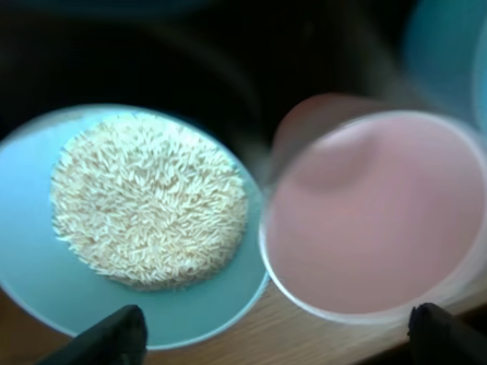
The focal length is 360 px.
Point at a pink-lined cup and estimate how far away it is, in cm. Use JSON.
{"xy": [380, 220], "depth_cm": 15.2}
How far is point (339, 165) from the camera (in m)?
0.175
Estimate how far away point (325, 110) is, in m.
0.139
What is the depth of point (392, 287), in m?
0.131
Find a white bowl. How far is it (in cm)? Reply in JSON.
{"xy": [15, 262], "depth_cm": 16.4}
